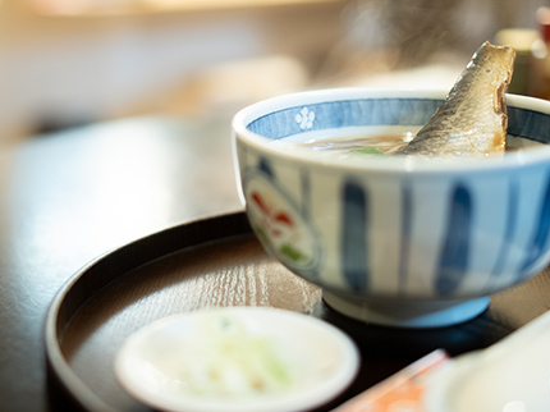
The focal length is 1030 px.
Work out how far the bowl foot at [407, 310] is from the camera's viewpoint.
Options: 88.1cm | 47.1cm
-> 47.1cm
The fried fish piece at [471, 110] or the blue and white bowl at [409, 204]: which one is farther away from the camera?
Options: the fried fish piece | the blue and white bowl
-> the fried fish piece
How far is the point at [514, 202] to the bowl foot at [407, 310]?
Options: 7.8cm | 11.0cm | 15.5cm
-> 7.8cm
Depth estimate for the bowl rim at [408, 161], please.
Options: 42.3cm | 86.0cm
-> 42.3cm
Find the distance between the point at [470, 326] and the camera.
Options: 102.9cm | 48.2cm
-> 48.2cm
